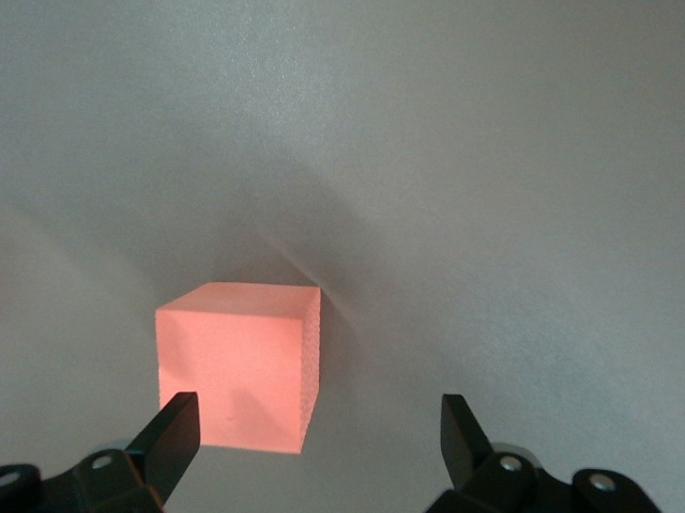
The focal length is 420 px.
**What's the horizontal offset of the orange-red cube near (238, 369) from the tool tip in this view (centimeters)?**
Left: 3.5 cm

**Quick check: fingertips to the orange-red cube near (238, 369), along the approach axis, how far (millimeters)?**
About 10 mm

